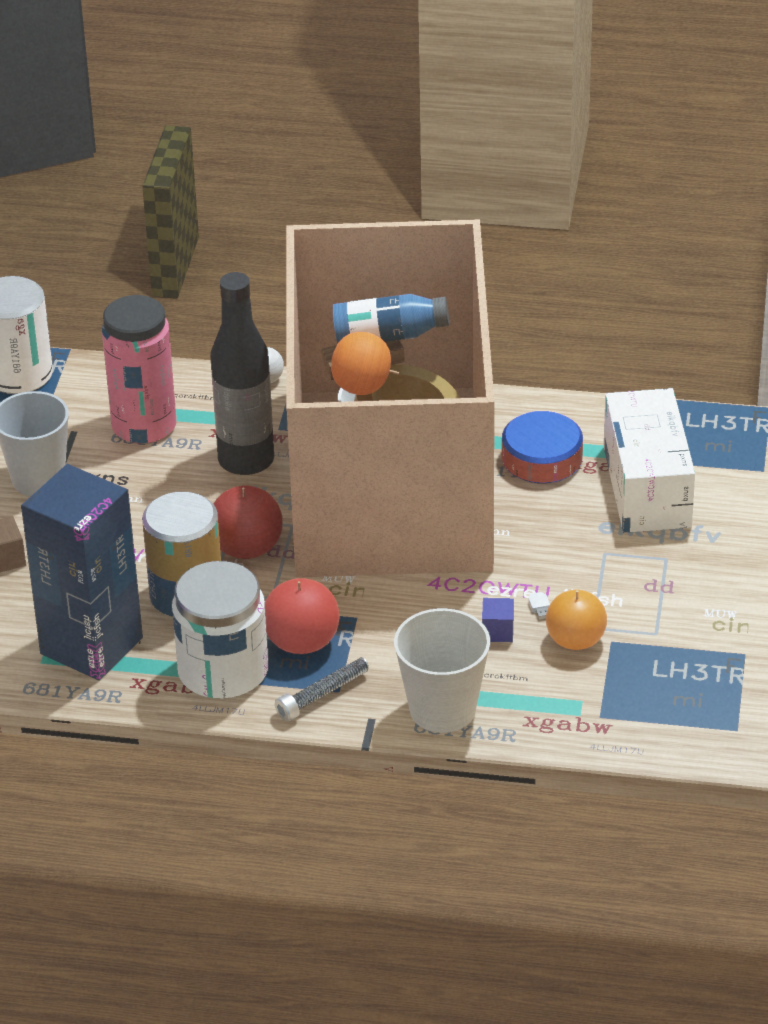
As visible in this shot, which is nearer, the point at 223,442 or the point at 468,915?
the point at 223,442

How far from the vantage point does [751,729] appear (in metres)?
2.919

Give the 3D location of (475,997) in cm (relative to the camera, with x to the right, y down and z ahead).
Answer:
(10.8, 57.1, 360.6)

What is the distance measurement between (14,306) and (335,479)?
18.38 inches

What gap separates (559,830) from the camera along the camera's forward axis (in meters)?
3.805

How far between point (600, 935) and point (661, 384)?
3.480 ft

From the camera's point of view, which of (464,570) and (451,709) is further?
(464,570)

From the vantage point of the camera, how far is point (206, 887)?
3.745 metres

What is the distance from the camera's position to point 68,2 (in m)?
4.733

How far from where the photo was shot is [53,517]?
2874mm

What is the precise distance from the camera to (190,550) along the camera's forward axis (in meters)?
2.988

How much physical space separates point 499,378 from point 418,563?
142.5 cm

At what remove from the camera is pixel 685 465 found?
10.168ft

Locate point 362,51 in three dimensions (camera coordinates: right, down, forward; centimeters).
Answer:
(-3.6, -77.4, 515.2)

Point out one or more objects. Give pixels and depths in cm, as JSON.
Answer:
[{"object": "bottle", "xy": [241, 384], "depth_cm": 313.6}, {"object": "bolt", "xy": [318, 689], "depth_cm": 294.7}]

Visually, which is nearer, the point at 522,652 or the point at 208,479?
the point at 522,652

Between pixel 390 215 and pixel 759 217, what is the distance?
22.62 inches

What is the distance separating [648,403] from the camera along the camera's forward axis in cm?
317.5
